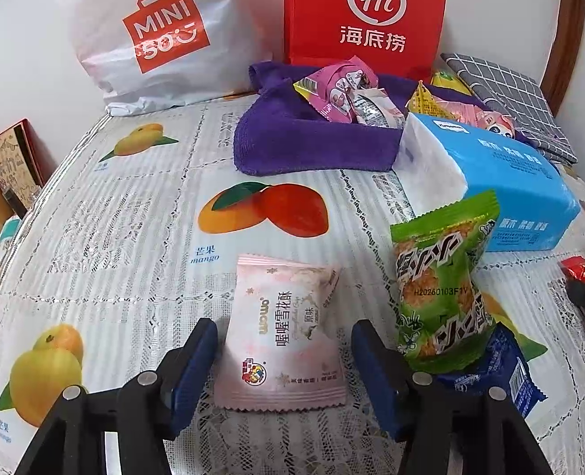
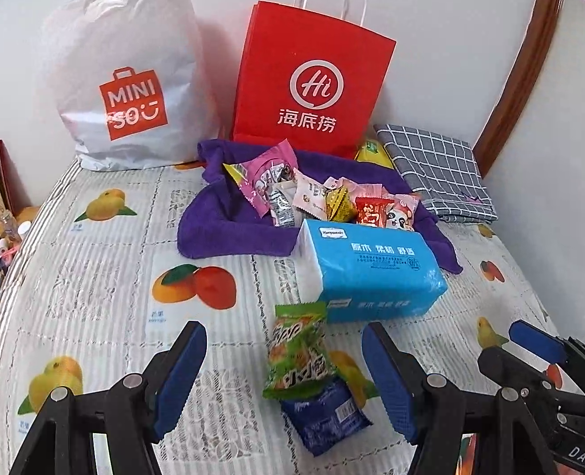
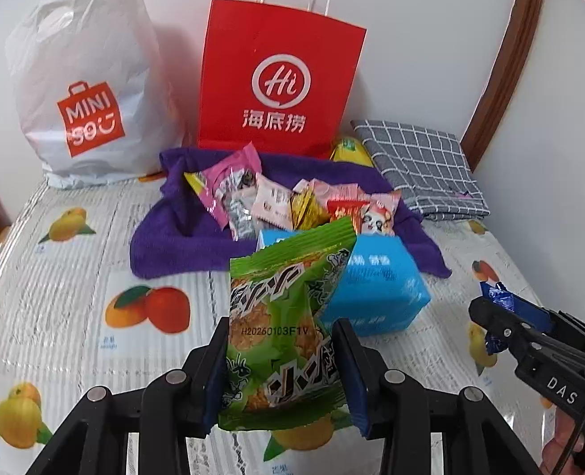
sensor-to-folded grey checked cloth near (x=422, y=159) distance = 53.8 cm.
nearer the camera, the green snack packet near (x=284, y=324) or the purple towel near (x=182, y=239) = The green snack packet.
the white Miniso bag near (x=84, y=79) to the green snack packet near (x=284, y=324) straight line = 36.2 cm.
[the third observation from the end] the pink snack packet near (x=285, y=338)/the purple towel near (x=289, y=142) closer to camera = The pink snack packet.
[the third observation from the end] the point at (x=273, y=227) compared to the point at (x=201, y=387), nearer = The point at (x=201, y=387).
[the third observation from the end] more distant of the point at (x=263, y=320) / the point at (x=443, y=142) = The point at (x=443, y=142).
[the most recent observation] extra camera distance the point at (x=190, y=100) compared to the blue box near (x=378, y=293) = 19.9 cm.
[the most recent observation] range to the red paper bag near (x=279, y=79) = 34.5 cm.
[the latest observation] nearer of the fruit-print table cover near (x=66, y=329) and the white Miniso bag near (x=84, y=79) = The fruit-print table cover.
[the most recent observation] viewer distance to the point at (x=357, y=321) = 22.7 cm.
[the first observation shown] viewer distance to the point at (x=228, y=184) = 19.0 cm.
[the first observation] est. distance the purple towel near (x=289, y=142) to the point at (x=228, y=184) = 5.4 cm.
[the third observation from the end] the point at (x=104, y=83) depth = 25.7 cm.
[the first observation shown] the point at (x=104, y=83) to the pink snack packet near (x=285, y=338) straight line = 37.8 cm.
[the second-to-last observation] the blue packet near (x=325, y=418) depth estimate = 16.5 cm.
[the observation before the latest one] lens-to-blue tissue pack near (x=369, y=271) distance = 24.1 cm.
